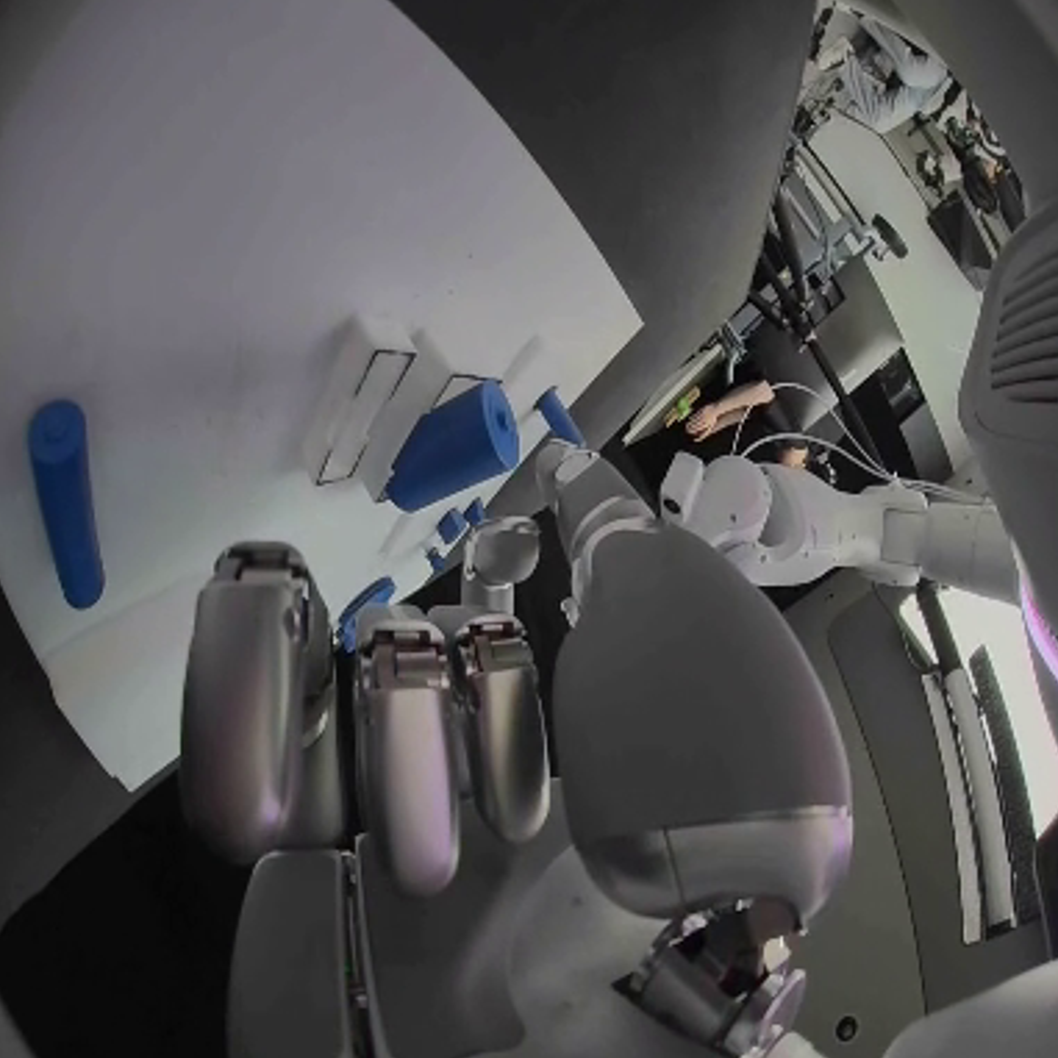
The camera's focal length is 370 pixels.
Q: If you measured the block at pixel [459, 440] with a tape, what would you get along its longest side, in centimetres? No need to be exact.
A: 6
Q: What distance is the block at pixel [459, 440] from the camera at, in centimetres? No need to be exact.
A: 14
